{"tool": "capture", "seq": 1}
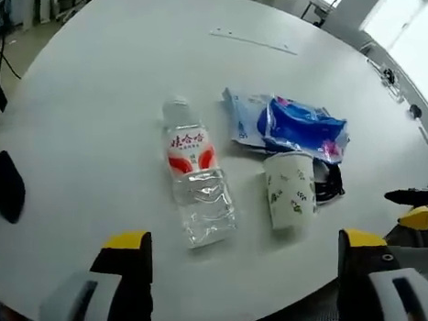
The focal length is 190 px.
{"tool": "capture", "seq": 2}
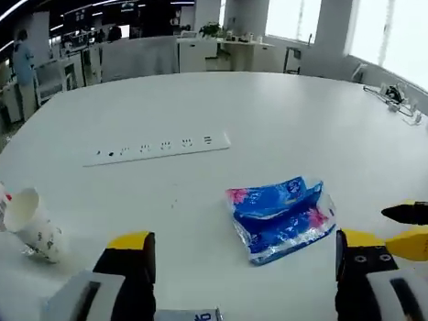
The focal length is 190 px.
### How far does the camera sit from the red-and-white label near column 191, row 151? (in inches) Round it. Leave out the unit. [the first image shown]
7

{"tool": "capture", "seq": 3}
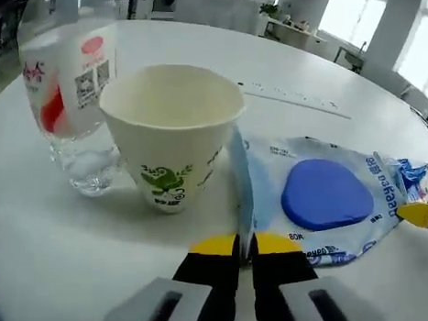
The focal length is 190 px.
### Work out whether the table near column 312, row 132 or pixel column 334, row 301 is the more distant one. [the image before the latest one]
table near column 312, row 132

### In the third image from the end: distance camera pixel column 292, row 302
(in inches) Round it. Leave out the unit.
7

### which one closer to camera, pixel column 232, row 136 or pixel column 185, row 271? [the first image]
pixel column 185, row 271

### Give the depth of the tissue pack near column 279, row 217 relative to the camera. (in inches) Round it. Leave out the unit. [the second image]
9

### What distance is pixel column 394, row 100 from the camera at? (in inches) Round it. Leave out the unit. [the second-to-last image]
33

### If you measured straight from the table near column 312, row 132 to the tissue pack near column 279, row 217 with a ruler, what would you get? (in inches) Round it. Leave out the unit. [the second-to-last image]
11

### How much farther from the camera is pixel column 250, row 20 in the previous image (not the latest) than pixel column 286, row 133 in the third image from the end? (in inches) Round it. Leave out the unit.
146

